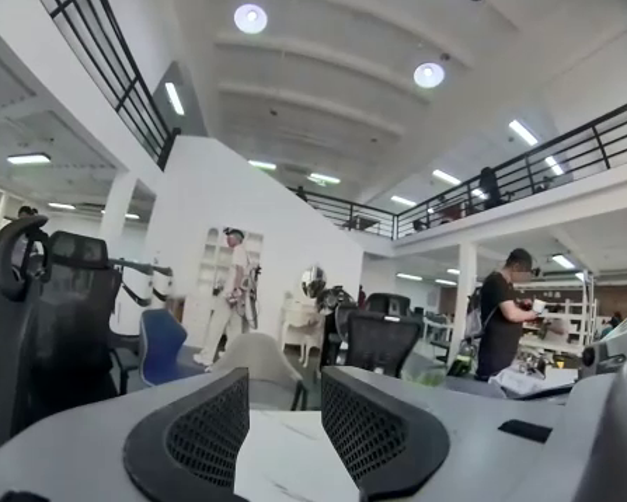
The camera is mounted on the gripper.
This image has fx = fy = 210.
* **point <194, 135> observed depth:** 4.8 meters
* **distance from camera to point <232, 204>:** 3.3 meters
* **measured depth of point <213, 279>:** 2.9 meters
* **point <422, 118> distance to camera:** 5.1 meters
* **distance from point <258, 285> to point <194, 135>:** 4.6 meters
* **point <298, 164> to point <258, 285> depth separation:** 4.2 meters
